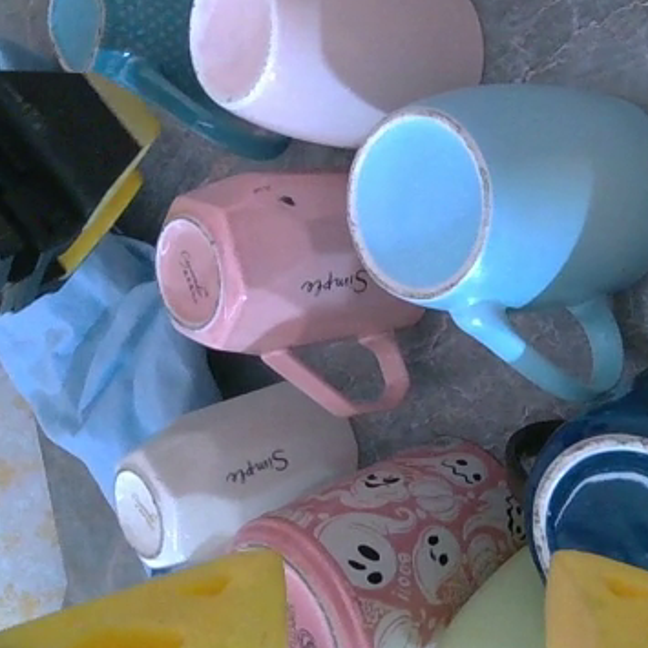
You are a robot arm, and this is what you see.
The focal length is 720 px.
1. Held up as a printed transparency and seen from its printed side, which side of the light blue mug located at (528,203) would the cream mug located at (218,495) be on, left or right?
left
2. If this camera image were flipped horizontally twice, which side of the cream mug located at (218,495) would the light blue mug located at (528,203) be on: left or right?
right
